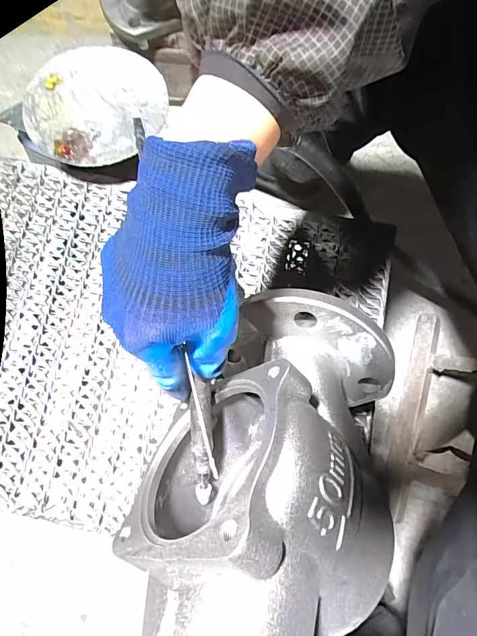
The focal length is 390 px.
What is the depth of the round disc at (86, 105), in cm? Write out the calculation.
Edge pixels: (21, 105), (169, 105)
Physical size: about 17.1 cm
Size in the image = 169 - 21 = 148 px
Distance = focal length * physical size / size in the image = 390 * 17.1 / 148 = 45.1 cm
